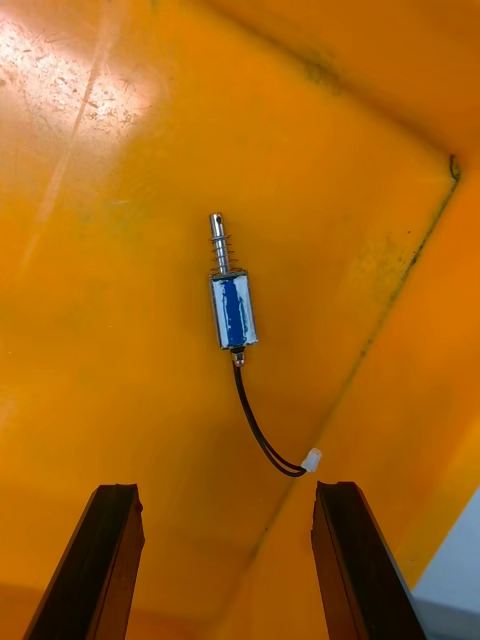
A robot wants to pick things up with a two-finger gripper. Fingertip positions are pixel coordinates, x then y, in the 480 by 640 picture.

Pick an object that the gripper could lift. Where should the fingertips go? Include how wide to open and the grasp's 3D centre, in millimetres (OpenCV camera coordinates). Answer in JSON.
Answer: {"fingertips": [[181, 298], [271, 281]], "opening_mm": 38, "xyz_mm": [-1, -8, 165]}

